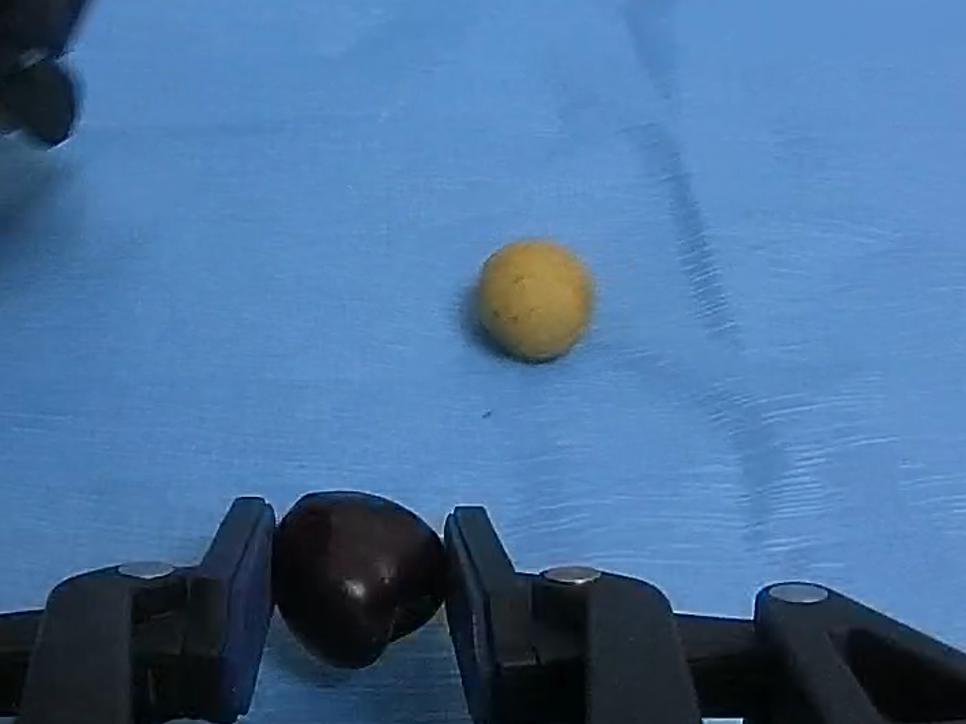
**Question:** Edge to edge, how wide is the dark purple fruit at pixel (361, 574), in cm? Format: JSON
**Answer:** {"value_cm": 2.2}

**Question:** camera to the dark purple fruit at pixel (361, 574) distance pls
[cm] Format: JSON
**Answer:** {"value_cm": 12.8}

